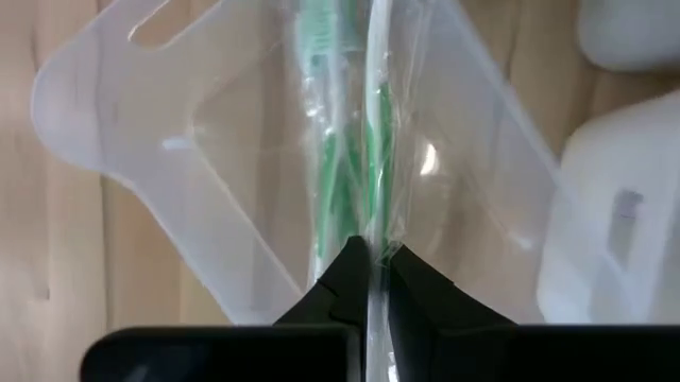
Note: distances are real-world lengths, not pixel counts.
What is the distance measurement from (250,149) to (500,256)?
6.05 inches

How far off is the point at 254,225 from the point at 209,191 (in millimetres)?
33

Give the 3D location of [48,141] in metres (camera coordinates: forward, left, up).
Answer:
(0.204, 0.177, 0.032)

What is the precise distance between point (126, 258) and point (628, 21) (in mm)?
305

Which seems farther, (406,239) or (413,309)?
(406,239)

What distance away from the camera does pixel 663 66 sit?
0.561 feet

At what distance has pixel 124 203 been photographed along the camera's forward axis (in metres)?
0.206

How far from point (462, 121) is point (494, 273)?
0.286ft

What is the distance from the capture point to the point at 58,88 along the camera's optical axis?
200mm

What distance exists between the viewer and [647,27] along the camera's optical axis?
16.8cm

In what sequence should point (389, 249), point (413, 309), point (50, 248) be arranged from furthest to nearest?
1. point (50, 248)
2. point (389, 249)
3. point (413, 309)

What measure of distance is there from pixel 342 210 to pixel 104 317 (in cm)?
18.0

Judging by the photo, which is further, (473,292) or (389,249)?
(473,292)

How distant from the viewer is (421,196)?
191mm

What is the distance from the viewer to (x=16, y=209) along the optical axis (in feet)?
0.696

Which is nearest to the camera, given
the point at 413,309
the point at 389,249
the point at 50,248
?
the point at 413,309

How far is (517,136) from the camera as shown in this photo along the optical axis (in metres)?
0.183

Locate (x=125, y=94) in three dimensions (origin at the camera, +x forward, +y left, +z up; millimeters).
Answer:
(197, 126, 57)

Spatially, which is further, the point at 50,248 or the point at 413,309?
the point at 50,248

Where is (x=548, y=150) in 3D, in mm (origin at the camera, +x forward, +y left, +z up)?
(182, -110, 24)

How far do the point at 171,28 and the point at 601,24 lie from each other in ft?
0.741

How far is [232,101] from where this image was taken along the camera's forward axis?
0.631ft

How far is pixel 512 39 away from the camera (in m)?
0.175
